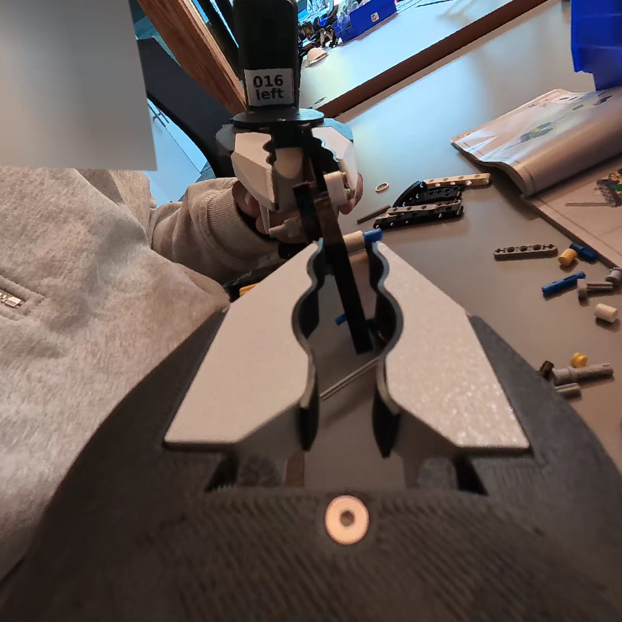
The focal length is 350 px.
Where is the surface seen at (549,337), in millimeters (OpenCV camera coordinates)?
(128, 13, 176)

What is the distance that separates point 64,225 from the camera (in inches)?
10.32

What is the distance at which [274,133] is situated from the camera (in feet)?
0.854

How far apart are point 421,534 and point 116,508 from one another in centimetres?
4.6

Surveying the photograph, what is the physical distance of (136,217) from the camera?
0.344 meters

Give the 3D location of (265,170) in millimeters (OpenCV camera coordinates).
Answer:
(-24, -79, 192)

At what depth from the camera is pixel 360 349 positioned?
0.152 meters

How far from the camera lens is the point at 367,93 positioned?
2.392 feet

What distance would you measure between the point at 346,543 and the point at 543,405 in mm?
46

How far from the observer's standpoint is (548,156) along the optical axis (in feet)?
0.760

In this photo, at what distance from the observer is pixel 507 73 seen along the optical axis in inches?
17.43

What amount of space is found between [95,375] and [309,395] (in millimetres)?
204

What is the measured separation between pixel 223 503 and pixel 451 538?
3.3cm

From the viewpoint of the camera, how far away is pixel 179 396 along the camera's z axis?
7.8 cm

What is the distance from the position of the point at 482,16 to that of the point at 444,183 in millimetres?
624

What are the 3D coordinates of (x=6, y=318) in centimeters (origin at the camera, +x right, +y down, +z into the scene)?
(-16.2, 0.1, 21.5)

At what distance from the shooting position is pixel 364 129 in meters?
0.585
